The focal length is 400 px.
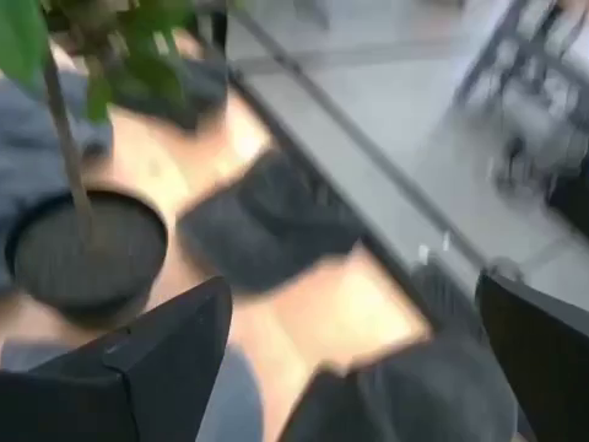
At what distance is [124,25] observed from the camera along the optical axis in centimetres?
19.8

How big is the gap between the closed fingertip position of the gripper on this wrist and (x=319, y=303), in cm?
35.8

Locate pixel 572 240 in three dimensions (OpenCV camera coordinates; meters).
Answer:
(1.426, 0.097, 1.933)

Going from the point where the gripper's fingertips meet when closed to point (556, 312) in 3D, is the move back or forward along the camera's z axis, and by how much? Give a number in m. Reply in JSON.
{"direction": "back", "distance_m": 0.033}

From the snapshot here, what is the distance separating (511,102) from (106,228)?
314.1 cm

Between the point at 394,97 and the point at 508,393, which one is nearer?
the point at 508,393

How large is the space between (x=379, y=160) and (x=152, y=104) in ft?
5.325

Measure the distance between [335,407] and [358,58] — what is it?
2.790 metres

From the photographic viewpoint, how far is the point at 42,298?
30.4cm

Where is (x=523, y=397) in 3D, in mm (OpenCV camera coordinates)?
(50, 39, 83)

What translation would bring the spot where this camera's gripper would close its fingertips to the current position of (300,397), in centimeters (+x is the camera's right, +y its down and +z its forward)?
(-1.0, 15.3, 27.5)

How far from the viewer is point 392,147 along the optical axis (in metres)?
2.145

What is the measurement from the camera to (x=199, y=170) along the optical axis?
0.545m

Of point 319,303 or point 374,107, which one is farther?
point 374,107

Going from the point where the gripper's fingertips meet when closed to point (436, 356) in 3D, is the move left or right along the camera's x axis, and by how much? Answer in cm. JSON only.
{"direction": "right", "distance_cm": 13.4}

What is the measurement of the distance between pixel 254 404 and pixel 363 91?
239.9 centimetres

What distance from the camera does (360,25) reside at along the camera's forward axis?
123.60 inches

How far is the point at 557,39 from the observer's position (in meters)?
2.403

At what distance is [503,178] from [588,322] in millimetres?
2409

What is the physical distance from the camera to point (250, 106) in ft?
2.175

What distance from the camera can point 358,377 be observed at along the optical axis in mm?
377

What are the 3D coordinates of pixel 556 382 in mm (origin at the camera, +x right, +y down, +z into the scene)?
(51, 31, 73)

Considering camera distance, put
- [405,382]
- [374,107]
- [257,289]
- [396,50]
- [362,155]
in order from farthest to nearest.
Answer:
1. [396,50]
2. [374,107]
3. [362,155]
4. [257,289]
5. [405,382]

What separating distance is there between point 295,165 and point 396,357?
0.275m

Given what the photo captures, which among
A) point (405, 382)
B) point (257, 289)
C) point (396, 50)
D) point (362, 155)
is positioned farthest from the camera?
point (396, 50)

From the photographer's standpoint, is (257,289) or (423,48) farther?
(423,48)

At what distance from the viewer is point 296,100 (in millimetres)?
2261
